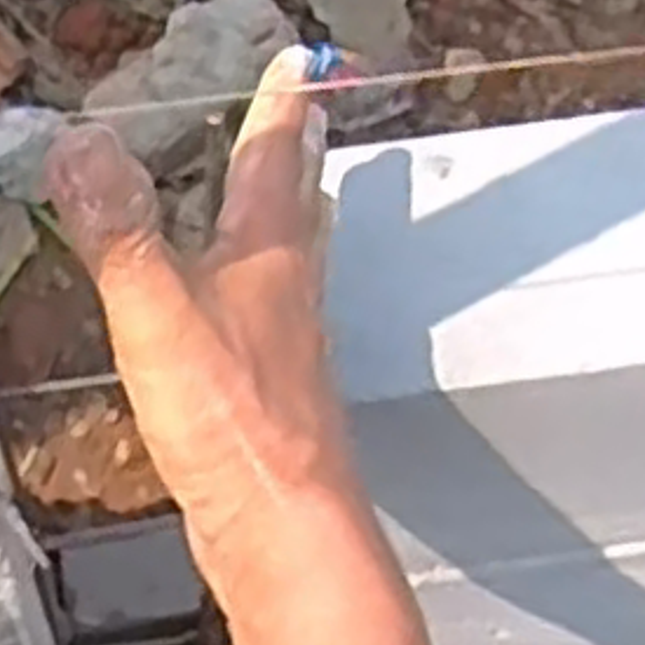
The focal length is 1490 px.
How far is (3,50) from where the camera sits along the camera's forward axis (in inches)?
48.43

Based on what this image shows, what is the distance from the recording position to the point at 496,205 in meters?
0.54

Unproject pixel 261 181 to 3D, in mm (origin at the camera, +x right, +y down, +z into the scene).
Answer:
(-17, -39, 409)

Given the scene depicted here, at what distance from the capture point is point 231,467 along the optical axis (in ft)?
1.19

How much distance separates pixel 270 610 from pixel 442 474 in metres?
0.23

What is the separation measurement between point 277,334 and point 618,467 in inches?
10.55

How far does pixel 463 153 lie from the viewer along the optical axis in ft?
1.78

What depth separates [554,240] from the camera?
1.751 feet

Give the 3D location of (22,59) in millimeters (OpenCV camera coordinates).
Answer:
(-255, -223, 1238)

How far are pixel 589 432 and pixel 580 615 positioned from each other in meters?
0.24

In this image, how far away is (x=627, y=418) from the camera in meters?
0.56

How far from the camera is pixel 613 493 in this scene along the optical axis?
0.64 metres

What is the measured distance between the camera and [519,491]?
2.059 ft

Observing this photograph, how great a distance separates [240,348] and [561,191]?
0.693 ft

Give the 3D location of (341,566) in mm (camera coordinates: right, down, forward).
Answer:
(4, 56, 357)

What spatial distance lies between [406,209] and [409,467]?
3.91 inches

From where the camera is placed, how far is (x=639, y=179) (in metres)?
0.55
